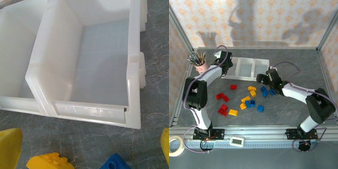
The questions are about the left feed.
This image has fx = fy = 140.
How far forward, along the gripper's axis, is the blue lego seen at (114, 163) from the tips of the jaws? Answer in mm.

26mm

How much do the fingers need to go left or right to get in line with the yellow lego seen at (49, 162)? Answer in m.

0.053m left

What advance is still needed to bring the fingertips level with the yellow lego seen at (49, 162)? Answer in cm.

4.2cm

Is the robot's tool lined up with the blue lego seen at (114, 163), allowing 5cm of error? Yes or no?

no

